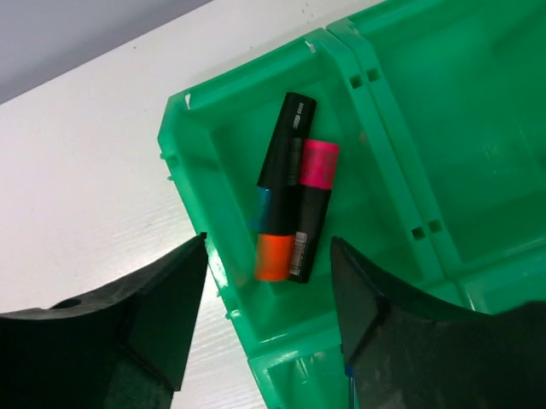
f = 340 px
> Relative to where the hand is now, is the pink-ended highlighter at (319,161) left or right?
right
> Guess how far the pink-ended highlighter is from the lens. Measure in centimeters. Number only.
23.9
